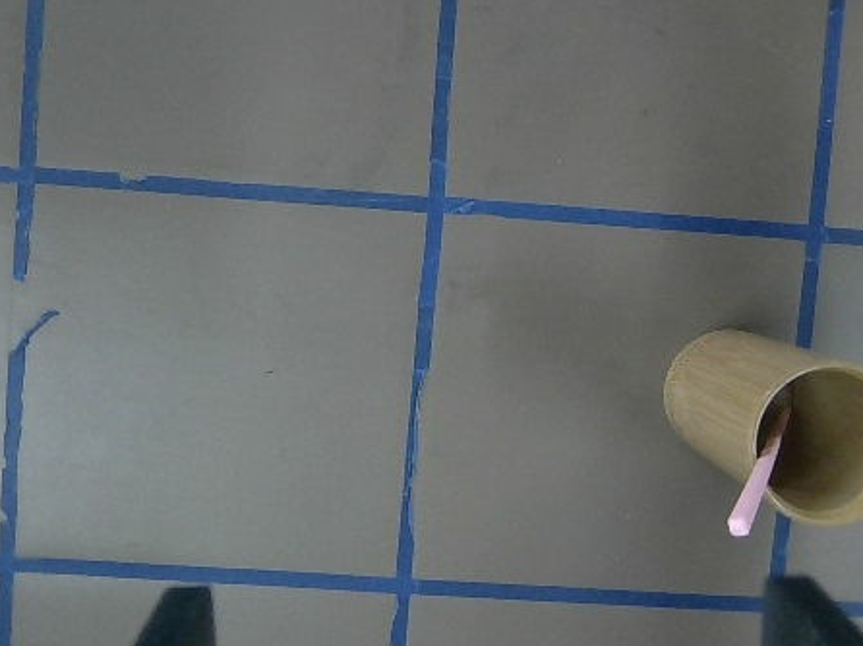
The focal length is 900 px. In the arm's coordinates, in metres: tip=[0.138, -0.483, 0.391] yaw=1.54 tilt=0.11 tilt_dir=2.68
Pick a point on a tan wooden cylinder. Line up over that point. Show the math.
Tan wooden cylinder: pixel (848, 434)
Spot straight below the gripper: (408, 365)
Gap right in the picture ~ 0.231 m
Gap up in the picture ~ -0.033 m
Picture right, in the arm's axes = (cos(yaw), sin(yaw)) = (cos(1.54), sin(1.54)) = (0.031, 1.000)
Picture up, in the arm's axes = (-sin(yaw), cos(yaw)) = (-1.000, 0.031)
Move = gap right * picture right + gap up * picture up = 0.231 * (0.031, 1.000) + (-0.033) * (-1.000, 0.031) = (0.040, 0.230) m
New position = tip + move = (0.138, -0.483) + (0.040, 0.230) = (0.178, -0.253) m
Length of the move = sqrt(0.040**2 + 0.230**2) = 0.233 m
Already lined up (within 0.02 m)? 0.233 >= 0.02, so no
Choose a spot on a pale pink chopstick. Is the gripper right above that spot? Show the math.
Pale pink chopstick: pixel (742, 517)
Spot straight below the gripper: (408, 365)
Gap right in the picture ~ 0.124 m
Gap up in the picture ~ -0.041 m
Picture right, in the arm's axes = (cos(yaw), sin(yaw)) = (cos(1.54), sin(1.54)) = (0.031, 1.000)
Picture up, in the arm's axes = (-sin(yaw), cos(yaw)) = (-1.000, 0.031)
Move = gap right * picture right + gap up * picture up = 0.124 * (0.031, 1.000) + (-0.041) * (-1.000, 0.031) = (0.045, 0.123) m
New position = tip + move = (0.138, -0.483) + (0.045, 0.123) = (0.183, -0.360) m
Length of the move = sqrt(0.045**2 + 0.123**2) = 0.131 m
Lined up (within 0.02 m)? 0.131 >= 0.02, so no
